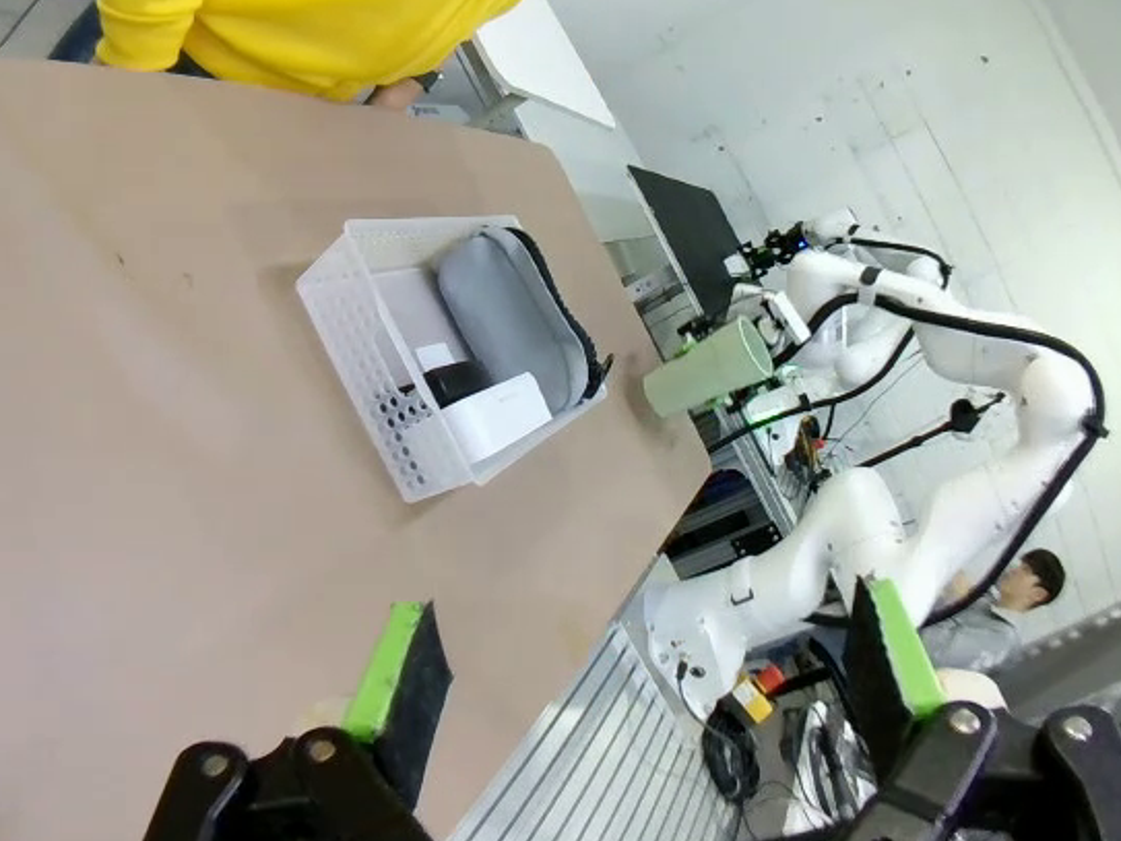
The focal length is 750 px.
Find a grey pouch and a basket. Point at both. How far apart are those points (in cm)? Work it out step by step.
Grey pouch: at (517, 327), depth ≈ 70.0 cm
Basket: at (370, 296), depth ≈ 51.3 cm
Gap in the image plane ≈ 8.8 cm
Depth gap = 70.0 - 51.3 = 18.7 cm
Straight-line distance = sqrt(gap in the image plane^2 + depth gap^2) = sqrt(8.8^2 + 18.7^2) = 20.7 cm
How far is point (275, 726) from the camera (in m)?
0.370
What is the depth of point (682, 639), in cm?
101.2
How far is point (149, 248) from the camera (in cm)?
43.3
